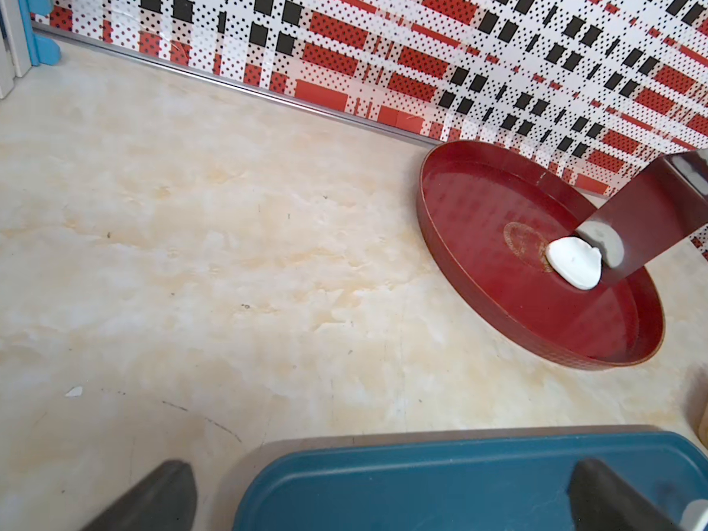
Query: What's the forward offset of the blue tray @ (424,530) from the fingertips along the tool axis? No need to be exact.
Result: About 7 centimetres.
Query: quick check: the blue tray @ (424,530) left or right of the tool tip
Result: Right.
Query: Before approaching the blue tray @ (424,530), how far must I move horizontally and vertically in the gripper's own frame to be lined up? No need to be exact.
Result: Right 3 centimetres, down 13 centimetres.
